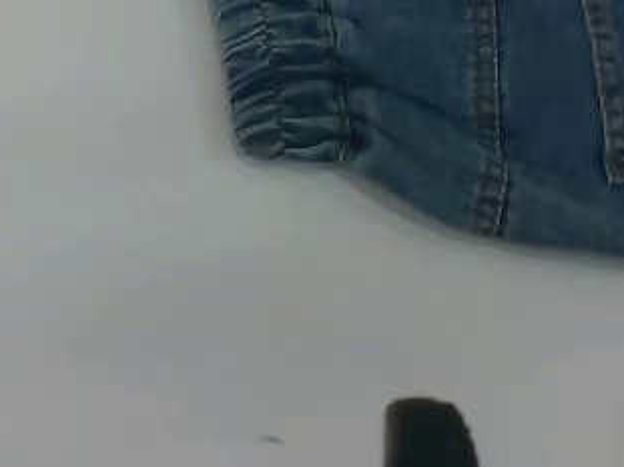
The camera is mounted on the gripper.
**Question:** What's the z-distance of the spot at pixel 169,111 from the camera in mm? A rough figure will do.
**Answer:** About 506 millimeters

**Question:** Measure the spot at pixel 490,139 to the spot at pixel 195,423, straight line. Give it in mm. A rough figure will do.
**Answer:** About 158 millimeters

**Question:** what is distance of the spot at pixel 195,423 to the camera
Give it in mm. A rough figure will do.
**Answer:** About 437 millimeters

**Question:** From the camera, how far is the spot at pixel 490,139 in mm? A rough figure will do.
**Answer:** About 479 millimeters

